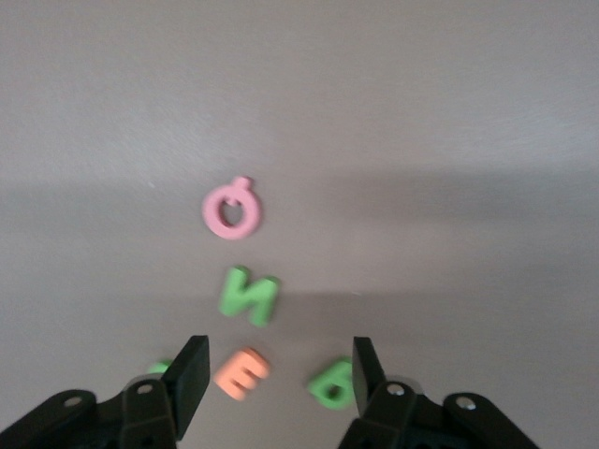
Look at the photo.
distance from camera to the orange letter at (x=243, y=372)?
23.5 centimetres
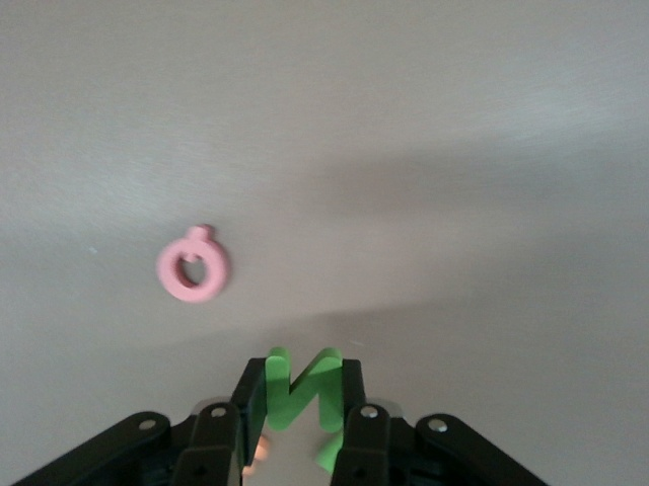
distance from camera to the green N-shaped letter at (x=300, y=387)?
15.5 centimetres
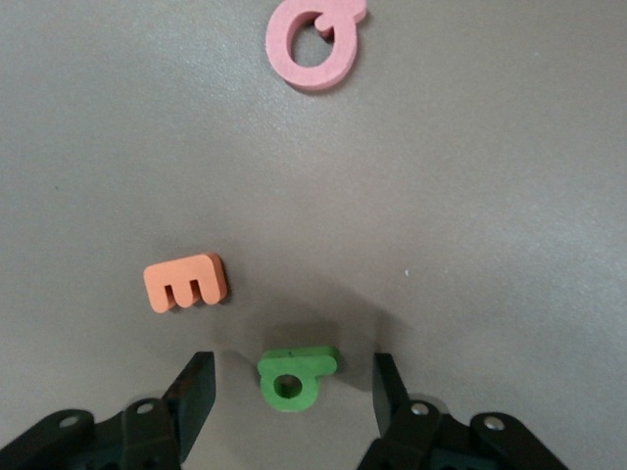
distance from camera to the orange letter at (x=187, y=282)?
15.4 centimetres
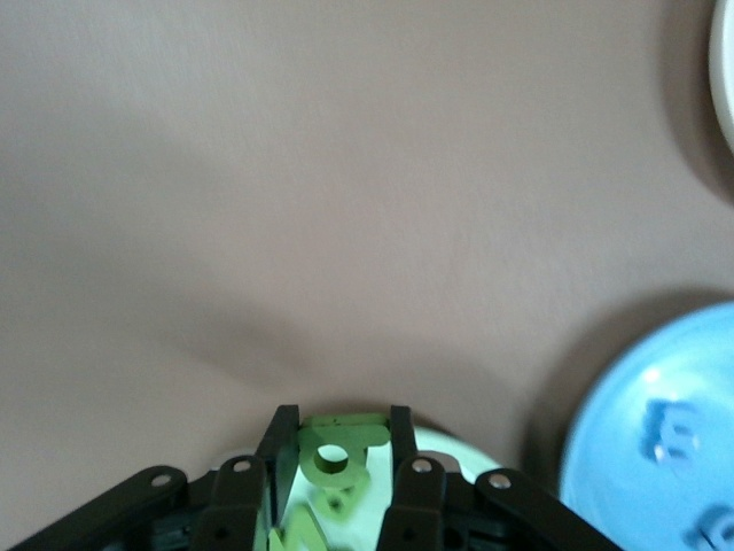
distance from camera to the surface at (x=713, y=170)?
24.1 centimetres
